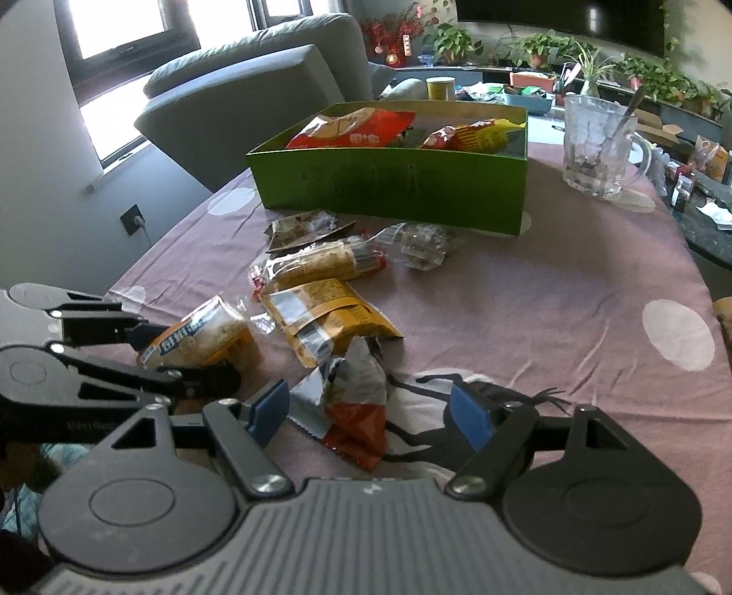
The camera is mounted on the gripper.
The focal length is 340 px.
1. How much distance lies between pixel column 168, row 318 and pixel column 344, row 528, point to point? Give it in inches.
10.5
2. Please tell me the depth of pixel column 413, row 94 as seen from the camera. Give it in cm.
89.4
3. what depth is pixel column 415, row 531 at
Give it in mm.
44
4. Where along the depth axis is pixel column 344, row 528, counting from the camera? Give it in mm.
45
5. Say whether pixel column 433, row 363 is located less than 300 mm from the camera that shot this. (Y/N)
Y
